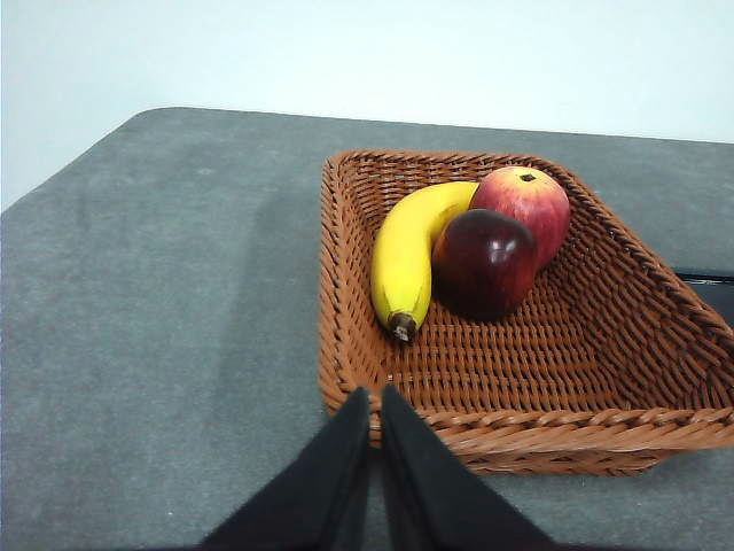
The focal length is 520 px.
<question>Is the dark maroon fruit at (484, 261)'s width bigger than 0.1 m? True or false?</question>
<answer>False.</answer>
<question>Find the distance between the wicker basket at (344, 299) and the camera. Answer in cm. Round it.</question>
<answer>24 cm.</answer>
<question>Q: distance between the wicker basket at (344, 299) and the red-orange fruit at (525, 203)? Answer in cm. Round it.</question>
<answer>16 cm.</answer>
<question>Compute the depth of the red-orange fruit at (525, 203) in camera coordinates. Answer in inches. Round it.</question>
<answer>13 in.</answer>
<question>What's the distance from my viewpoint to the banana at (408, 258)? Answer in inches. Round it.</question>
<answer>12 in.</answer>
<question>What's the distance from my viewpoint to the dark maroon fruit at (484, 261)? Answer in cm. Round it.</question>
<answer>30 cm.</answer>
